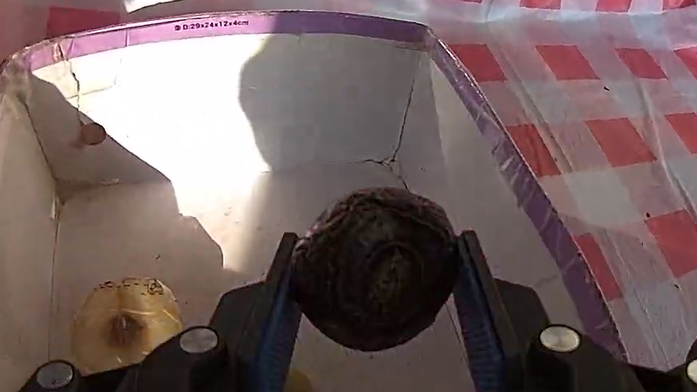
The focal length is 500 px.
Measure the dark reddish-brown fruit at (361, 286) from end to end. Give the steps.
Real size ≈ 4.0 cm
Opposite edges: (322, 332), (433, 202)
Size in pixels = √((433 - 322)² + (332 - 202)²) = 171 px
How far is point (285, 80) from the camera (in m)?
0.286
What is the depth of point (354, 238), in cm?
10.3
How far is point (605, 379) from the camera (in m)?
0.066
